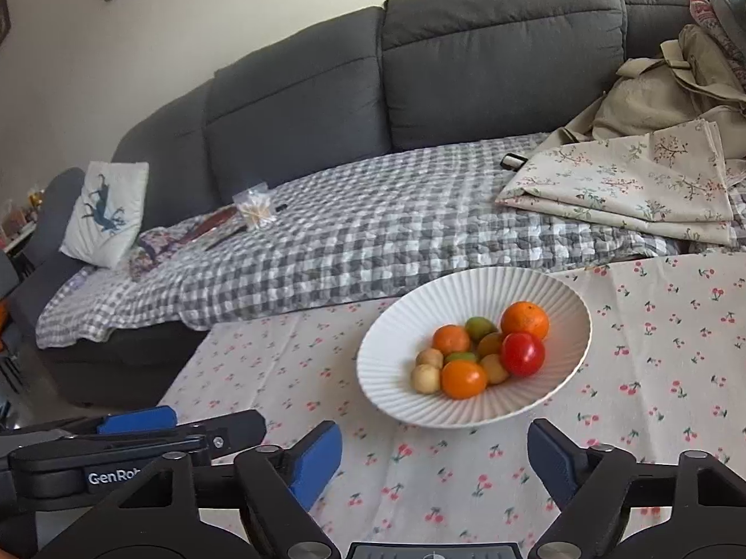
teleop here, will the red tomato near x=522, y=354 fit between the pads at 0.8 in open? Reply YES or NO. NO
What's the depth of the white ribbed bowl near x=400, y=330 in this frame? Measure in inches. The white ribbed bowl near x=400, y=330 has a depth from the camera of 17.1 in.
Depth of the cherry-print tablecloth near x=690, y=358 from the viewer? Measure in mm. Measured from the camera, the cherry-print tablecloth near x=690, y=358 is 329 mm away.
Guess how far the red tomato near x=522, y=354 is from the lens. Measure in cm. The red tomato near x=522, y=354 has a depth from the camera of 33.8 cm.
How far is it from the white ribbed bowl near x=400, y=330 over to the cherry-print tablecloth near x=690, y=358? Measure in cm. The real-world distance between the white ribbed bowl near x=400, y=330 and the cherry-print tablecloth near x=690, y=358 is approximately 28.3 cm.
